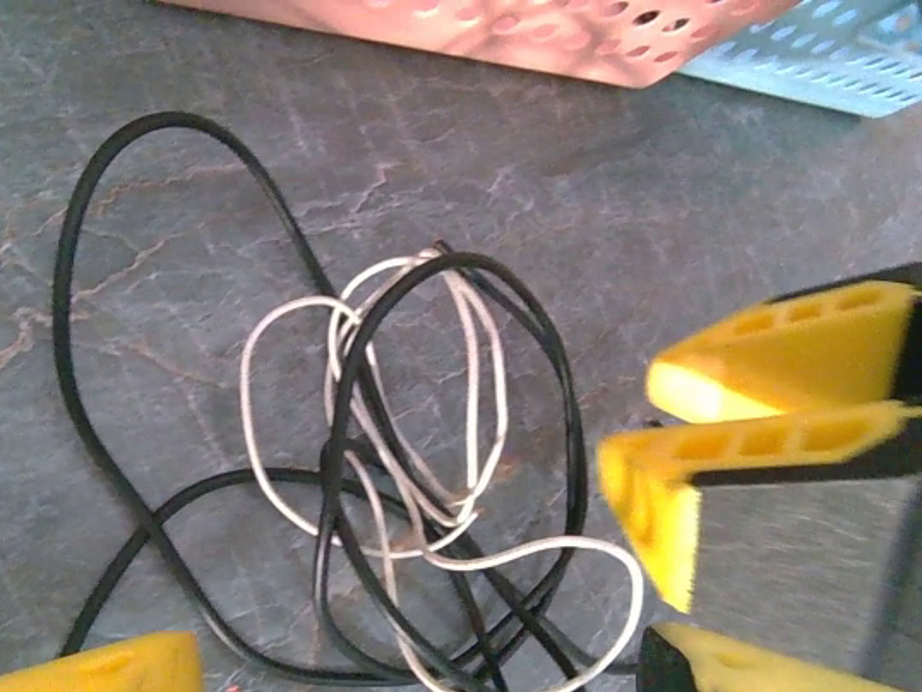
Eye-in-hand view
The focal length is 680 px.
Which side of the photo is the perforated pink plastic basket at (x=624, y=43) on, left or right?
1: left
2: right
2
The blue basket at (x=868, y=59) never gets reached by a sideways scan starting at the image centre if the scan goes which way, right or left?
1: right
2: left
2
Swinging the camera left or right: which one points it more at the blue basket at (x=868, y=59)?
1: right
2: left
1
